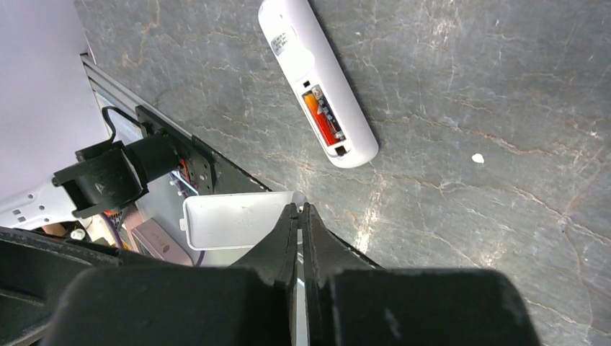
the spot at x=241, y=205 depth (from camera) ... 150 mm.
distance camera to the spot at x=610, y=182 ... 157 mm.
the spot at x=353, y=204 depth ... 289 mm.
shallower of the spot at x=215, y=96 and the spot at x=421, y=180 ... The spot at x=421, y=180.
